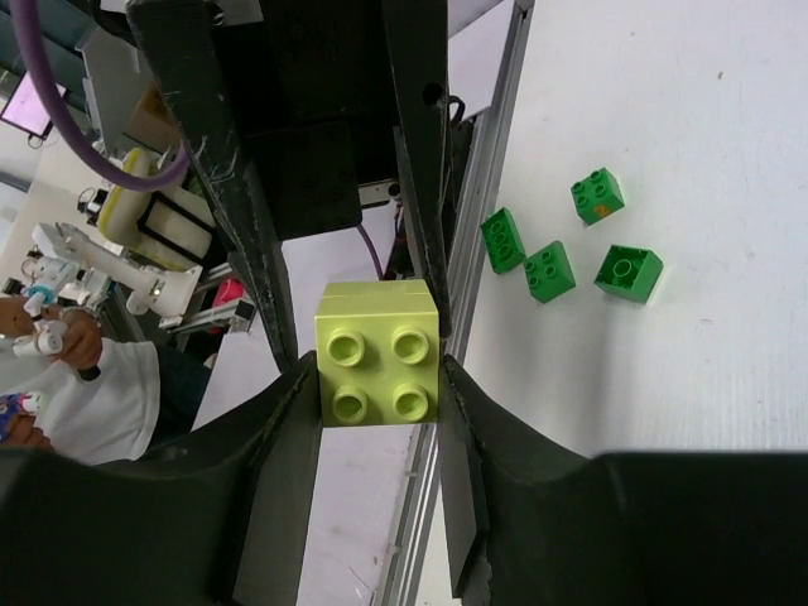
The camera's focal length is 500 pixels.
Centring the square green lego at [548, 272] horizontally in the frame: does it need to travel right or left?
Left.
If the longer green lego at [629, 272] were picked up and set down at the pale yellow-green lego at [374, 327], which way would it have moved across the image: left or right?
Left.
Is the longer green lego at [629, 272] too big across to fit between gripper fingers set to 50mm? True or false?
False.
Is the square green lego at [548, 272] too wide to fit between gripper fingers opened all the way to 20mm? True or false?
True.
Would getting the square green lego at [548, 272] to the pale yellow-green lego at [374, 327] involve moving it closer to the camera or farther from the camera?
Closer.
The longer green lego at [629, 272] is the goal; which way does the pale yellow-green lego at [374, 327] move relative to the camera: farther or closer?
Farther.
